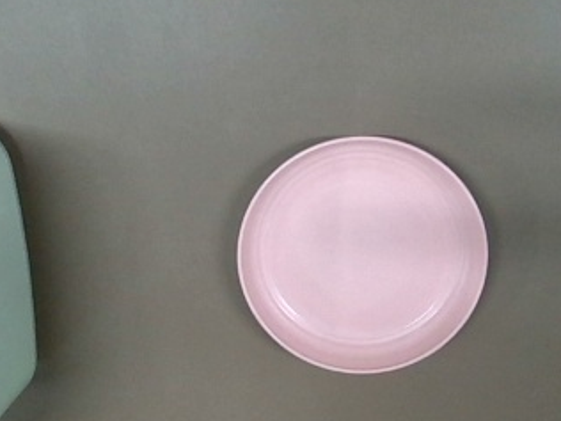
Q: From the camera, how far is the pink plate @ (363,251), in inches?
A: The camera is 22.4 in from the pink plate @ (363,251).
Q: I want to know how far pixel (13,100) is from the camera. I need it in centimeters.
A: It's 56.0 cm away.
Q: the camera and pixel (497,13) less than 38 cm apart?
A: No
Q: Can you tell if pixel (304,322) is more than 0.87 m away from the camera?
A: No
